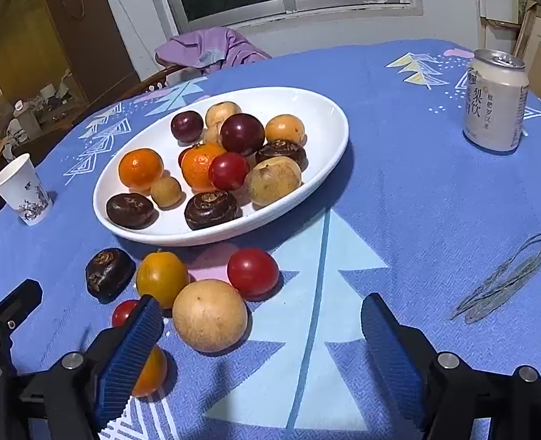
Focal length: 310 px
the white oval plate at pixel 326,115 depth (from camera)	0.296 m
the surface at 239,58 vs the surface at 65,344 closest	the surface at 65,344
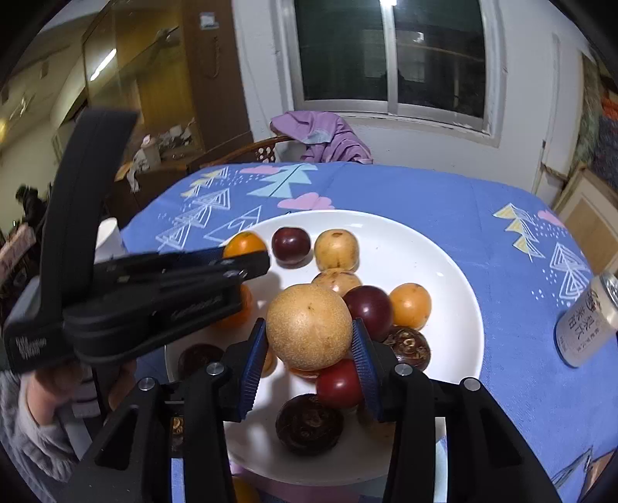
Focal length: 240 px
the surface at 328,329 depth (from camera)	0.107 m
the surface at 461,207 vs the pear at pixel 309,327 closest	the pear at pixel 309,327
